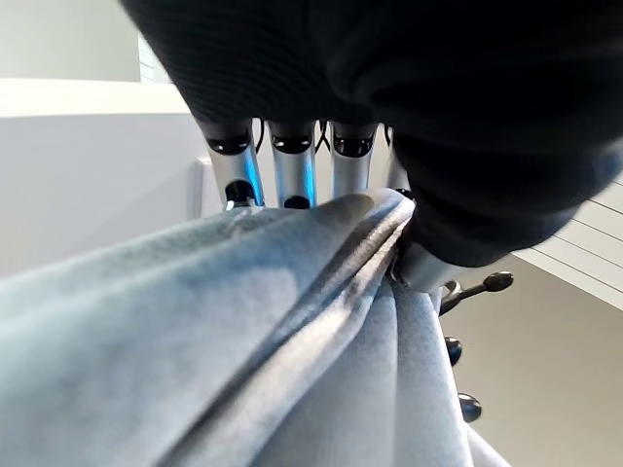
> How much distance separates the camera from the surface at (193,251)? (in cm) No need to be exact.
9 cm
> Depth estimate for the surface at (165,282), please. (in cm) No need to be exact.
8 cm
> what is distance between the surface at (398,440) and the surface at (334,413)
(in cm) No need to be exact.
2 cm
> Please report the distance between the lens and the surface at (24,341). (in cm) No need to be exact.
7 cm
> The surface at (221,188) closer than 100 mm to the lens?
Nope
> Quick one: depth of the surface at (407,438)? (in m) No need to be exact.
0.09 m
